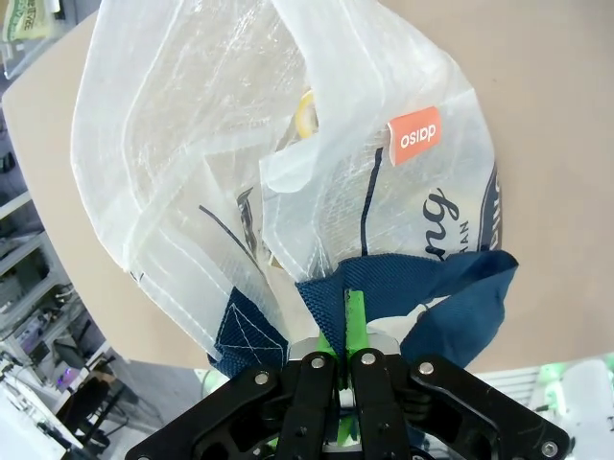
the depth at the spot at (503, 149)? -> 30.5 centimetres.
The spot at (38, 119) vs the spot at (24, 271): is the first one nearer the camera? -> Yes.
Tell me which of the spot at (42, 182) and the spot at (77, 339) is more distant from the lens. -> The spot at (77, 339).
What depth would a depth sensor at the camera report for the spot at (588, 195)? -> 29.7 centimetres.
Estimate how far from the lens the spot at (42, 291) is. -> 167.6 centimetres.
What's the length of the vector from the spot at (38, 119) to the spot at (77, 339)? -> 234.5 centimetres.
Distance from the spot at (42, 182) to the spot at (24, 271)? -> 184.0 centimetres.
